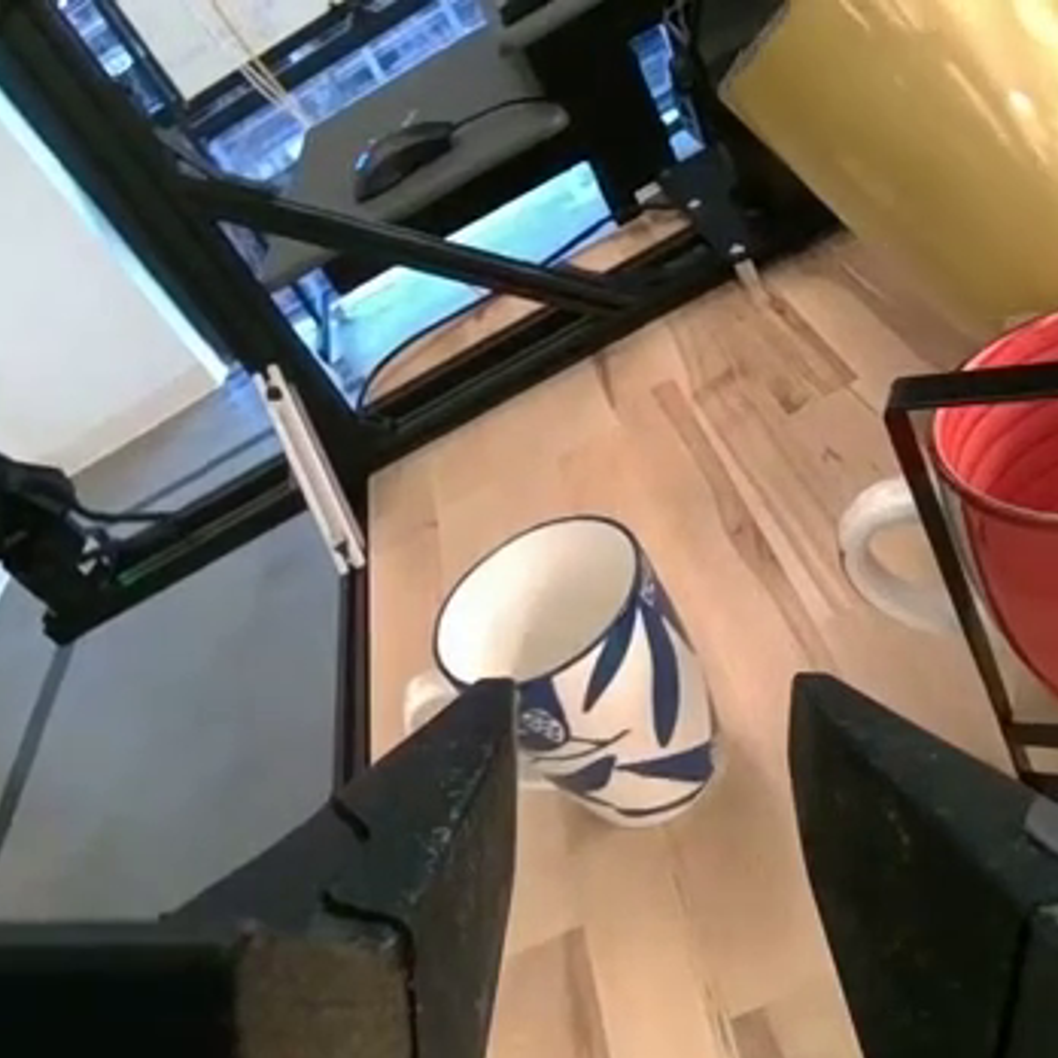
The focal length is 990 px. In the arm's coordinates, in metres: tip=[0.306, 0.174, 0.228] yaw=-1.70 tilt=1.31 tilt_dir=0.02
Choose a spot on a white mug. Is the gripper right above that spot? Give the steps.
White mug: at (557, 612)
Going straight down, the gripper lands: below the image
Error right in the image ≈ -0.094 m
Error up in the image ≈ 0.214 m
Image right, in the arm's axes = (cos(yaw), sin(yaw)) = (cos(-1.70), sin(-1.70)) = (-0.129, -0.992)
Image up, in the arm's axes = (-sin(yaw), cos(yaw)) = (0.992, -0.129)
Move = error right × image right + error up × image up = -0.094 × (-0.129, -0.992) + 0.214 × (0.992, -0.129) = (0.224, 0.066) m
Target = tip + move = (0.306, 0.174) + (0.224, 0.066) = (0.530, 0.240) m
Distance to move = √(0.224² + 0.066²) = 0.234 m
Lined up (within 0.02 m)? 0.234 ≥ 0.02, so no
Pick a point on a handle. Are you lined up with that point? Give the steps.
Handle: at (883, 506)
Going straight down, the gripper lands: below the image
Error right in the image ≈ 0.032 m
Error up in the image ≈ 0.145 m
Image right, in the arm's axes = (cos(yaw), sin(yaw)) = (cos(-1.70), sin(-1.70)) = (-0.129, -0.992)
Image up, in the arm's axes = (-sin(yaw), cos(yaw)) = (0.992, -0.129)
Move = error right × image right + error up × image up = 0.032 × (-0.129, -0.992) + 0.145 × (0.992, -0.129) = (0.140, -0.050) m
Target = tip + move = (0.306, 0.174) + (0.140, -0.050) = (0.446, 0.124) m
Distance to move = √(0.140² + (-0.050)²) = 0.149 m
Lined up (within 0.02 m)? 0.149 ≥ 0.02, so no
